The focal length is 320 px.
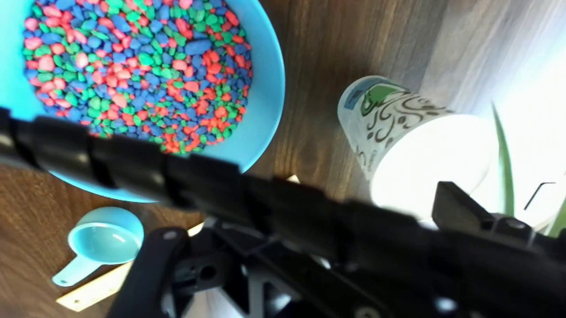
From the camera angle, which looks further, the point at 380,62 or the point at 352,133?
the point at 380,62

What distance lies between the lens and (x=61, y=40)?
19.6 centimetres

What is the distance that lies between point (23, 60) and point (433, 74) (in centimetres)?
31.9

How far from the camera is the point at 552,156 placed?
0.405m

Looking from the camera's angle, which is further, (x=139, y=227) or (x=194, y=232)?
(x=194, y=232)

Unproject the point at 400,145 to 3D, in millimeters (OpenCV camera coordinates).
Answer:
(71, -9, 199)

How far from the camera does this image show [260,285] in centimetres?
9.5

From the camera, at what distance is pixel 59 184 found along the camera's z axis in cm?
29.6

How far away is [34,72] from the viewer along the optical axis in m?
0.202

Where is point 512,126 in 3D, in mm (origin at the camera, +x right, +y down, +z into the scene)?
(255, -39, 364)

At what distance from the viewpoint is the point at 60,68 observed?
0.204 meters

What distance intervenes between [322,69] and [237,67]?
84 mm

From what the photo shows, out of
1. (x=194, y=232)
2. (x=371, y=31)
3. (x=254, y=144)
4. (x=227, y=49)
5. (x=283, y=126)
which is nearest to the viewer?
(x=227, y=49)

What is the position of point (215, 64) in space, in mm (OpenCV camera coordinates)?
(-48, -66, 223)

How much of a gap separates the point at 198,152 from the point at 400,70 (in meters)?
0.194

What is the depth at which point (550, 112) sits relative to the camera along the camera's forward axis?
14.35 inches

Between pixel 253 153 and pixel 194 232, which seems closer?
pixel 253 153

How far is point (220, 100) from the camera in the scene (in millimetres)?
239

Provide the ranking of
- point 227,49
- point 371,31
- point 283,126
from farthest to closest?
point 283,126 → point 371,31 → point 227,49

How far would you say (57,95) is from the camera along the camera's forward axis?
212 millimetres

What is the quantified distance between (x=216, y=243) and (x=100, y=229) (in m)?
0.257

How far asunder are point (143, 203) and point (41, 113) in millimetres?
132

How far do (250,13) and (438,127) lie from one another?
0.134 metres
